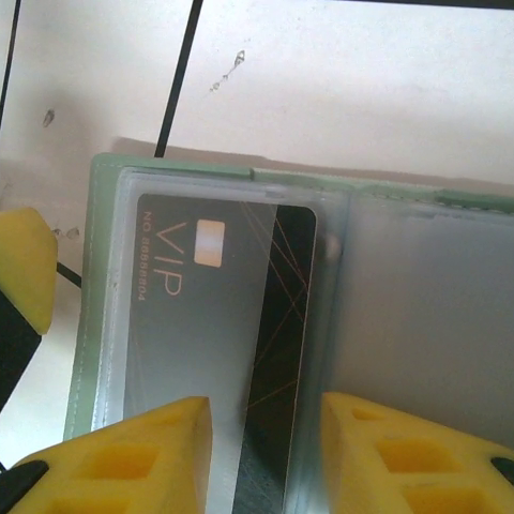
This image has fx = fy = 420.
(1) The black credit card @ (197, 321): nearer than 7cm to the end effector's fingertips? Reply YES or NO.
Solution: YES
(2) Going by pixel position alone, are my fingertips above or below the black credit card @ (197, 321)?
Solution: below
